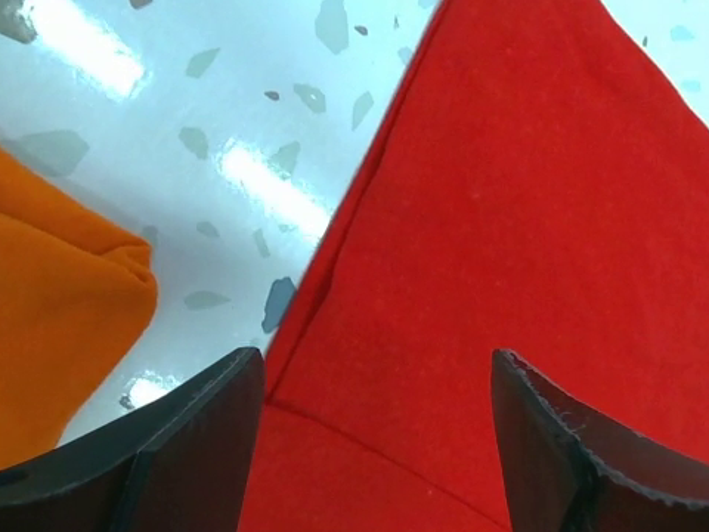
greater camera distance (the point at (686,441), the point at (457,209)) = the point at (686,441)
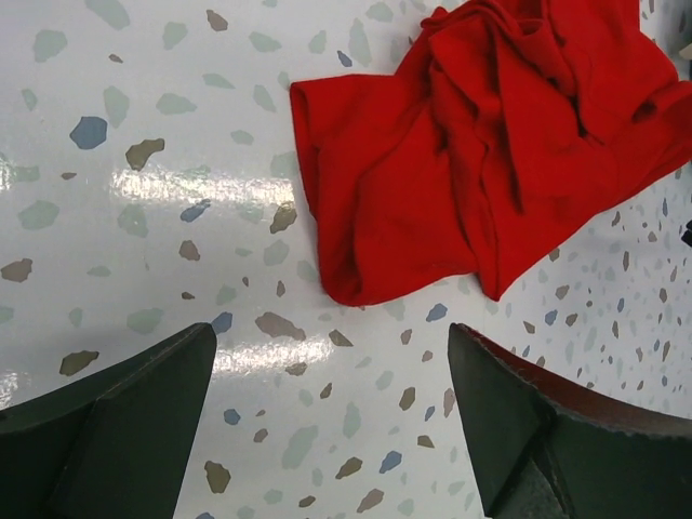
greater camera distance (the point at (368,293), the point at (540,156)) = the point at (540,156)
